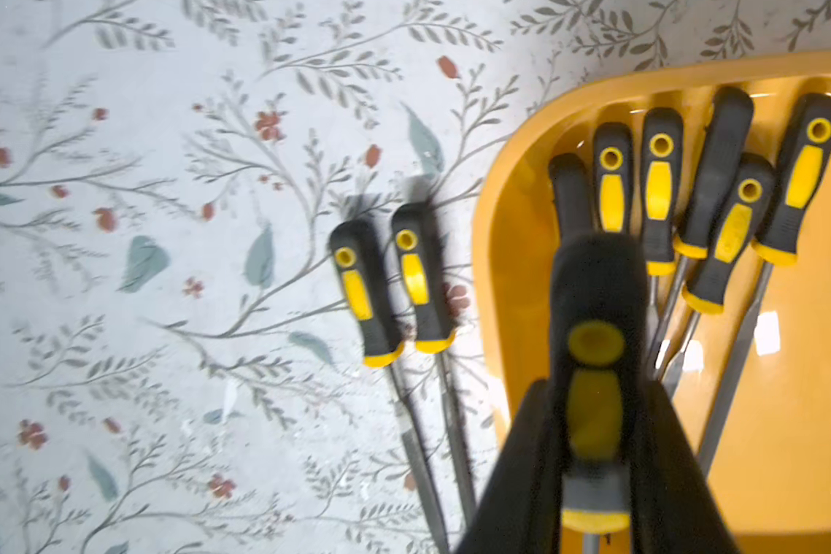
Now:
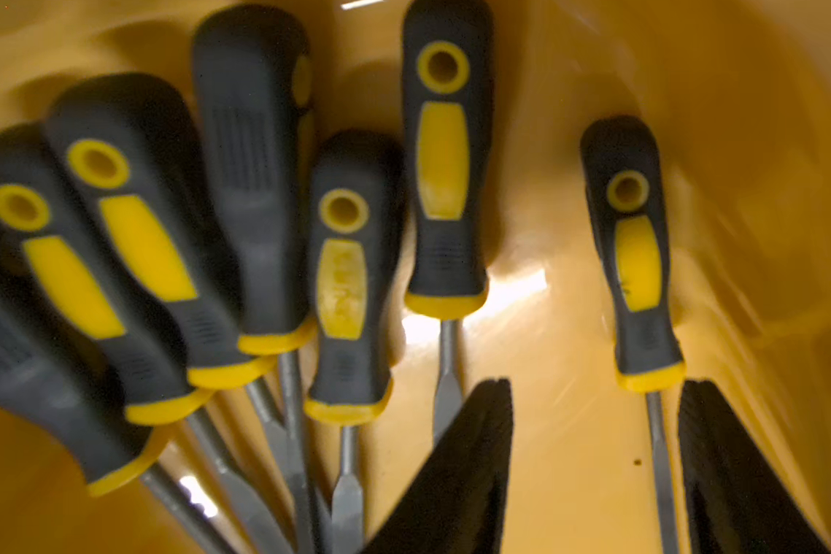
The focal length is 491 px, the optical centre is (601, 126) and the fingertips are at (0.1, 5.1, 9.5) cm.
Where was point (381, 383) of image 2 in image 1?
[723, 296]
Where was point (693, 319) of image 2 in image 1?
out of view
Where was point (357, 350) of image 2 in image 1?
[723, 270]
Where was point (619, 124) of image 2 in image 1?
out of view
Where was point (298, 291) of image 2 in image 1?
[712, 227]
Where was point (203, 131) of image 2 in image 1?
[699, 140]
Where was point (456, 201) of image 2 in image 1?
[803, 198]
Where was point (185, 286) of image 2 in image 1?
[664, 212]
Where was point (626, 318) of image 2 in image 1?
out of view
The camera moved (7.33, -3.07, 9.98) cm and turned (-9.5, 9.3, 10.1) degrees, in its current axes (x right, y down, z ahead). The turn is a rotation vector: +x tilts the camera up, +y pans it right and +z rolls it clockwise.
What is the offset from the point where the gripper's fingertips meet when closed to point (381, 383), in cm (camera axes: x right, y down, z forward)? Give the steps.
Match in image 1: (723, 296)
Lens distortion: small
Corrected for the turn = (723, 296) rotated by (9.5, -9.3, -10.1) degrees = (657, 190)
Shift in x = 657 - 381 = 276 px
Pixels from centre = 657 - 601 = 56 px
Depth = (focal length × move right - pixels from centre × move ahead) / shift = (491 × 7.33 - 56 × 9.98) / 276 = (3599.03 - 558.88) / 276 = 3040.15 / 276 = 11.0 cm
Right of the camera ≈ -4.9 cm
Down from the camera ≈ 5.4 cm
Offset = (right, down, depth) - fingertips = (-4.9, 5.4, 11.0) - (0.1, 5.1, 9.5) = (-5.0, 0.3, 1.5) cm
Would closing now pinch that exact spot? maybe
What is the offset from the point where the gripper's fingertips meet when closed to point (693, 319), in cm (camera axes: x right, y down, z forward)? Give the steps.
Match in image 1: out of view, so can't triangulate
Depth by eye ≈ 12.4 cm
Right of the camera ≈ 2.3 cm
Down from the camera ≈ 4.6 cm
Offset = (right, down, depth) - fingertips = (2.3, 4.6, 12.4) - (0.1, 5.1, 9.5) = (2.2, -0.5, 2.9) cm
Would closing now pinch that exact spot? no
